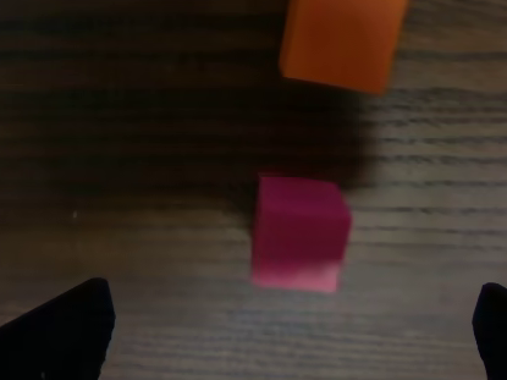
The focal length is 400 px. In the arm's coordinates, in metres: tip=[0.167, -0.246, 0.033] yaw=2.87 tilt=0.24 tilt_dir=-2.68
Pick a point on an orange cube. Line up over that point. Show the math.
Orange cube: at (347, 9)
Going straight down, the gripper lands at: (282, 269)
Gap right in the image ≈ 0.015 m
Gap up in the image ≈ 0.069 m
Image right, in the arm's axes = (cos(yaw), sin(yaw)) = (cos(2.87), sin(2.87)) = (-0.963, 0.268)
Image up, in the arm's axes = (-sin(yaw), cos(yaw)) = (-0.268, -0.963)
Move = gap right × image right + gap up × image up = 0.015 × (-0.963, 0.268) + 0.069 × (-0.268, -0.963) = (-0.033, -0.062) m
New position = tip + move = (0.167, -0.246) + (-0.033, -0.062) = (0.134, -0.308) m
Length of the move = √((-0.033)² + (-0.062)²) = 0.070 m
Already lined up (within 0.02 m)? 0.070 ≥ 0.02, so no
